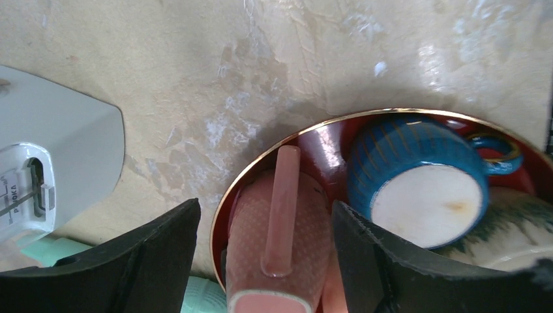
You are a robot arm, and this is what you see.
Q: To crop the glossy pink mug located at (279, 247) out of this picture while leaving the blue striped mug located at (419, 171) in, which edge, right or left, should the crop come from?
A: left
Q: If the gripper ignored the item closer to the image's bottom edge, which of the glossy pink mug located at (279, 247) or the blue striped mug located at (419, 171) would it pick?
A: the blue striped mug
Q: If crop_x is updated from the blue striped mug located at (419, 171)'s center x to the glossy pink mug located at (279, 247)'s center x, does the crop move toward the right or left?
A: left
